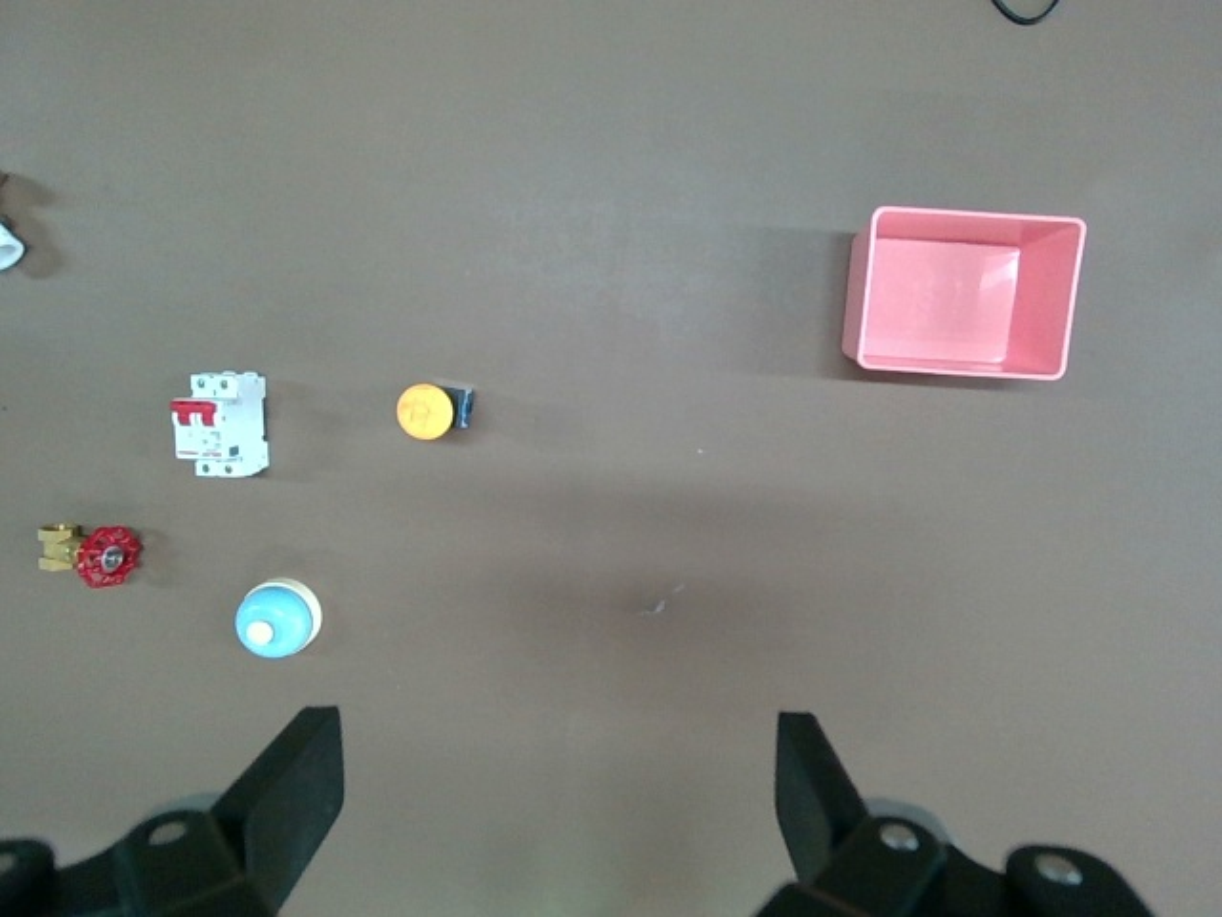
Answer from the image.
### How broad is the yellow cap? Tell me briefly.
3.9 centimetres, roughly.

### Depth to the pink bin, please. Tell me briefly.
The camera is 56.8 centimetres from the pink bin.

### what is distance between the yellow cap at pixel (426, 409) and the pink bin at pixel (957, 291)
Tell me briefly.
Around 41.1 centimetres, point to point.

